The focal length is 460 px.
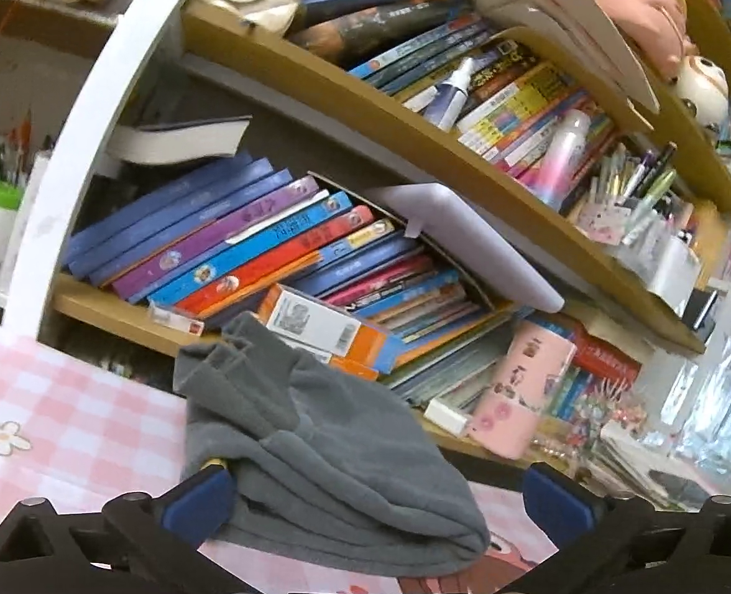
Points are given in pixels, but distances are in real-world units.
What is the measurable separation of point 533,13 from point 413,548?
1.820 ft

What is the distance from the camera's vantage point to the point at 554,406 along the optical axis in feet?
2.250

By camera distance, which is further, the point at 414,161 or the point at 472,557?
the point at 414,161

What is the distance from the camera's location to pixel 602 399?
659 millimetres

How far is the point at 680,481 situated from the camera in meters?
0.530

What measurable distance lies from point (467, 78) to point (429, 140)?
0.365 ft

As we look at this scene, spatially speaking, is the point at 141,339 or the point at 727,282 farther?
the point at 727,282

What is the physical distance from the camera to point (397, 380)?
1.786ft

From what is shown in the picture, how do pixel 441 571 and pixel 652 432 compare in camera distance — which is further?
pixel 652 432

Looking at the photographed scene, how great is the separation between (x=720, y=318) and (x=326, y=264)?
70.0cm

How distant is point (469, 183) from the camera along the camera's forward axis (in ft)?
1.682

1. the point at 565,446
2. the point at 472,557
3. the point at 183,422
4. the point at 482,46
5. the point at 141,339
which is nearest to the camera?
the point at 472,557

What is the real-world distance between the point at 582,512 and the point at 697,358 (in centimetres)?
81.4

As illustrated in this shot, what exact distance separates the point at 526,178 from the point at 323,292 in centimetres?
29.5

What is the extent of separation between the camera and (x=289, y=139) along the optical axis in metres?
0.526

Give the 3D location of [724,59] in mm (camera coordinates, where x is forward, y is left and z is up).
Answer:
(614, -684, 498)

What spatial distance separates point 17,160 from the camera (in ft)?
1.451

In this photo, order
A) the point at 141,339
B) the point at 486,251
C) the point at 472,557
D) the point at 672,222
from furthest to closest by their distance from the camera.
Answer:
the point at 672,222, the point at 486,251, the point at 141,339, the point at 472,557

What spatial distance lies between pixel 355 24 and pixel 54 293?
0.399 meters

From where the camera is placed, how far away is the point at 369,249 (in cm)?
51.5

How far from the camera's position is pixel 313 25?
1.457 ft

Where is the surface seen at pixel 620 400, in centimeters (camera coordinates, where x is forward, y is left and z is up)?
(67.4, -42.2, -16.1)

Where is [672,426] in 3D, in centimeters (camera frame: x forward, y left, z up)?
(69.0, -56.3, -22.1)
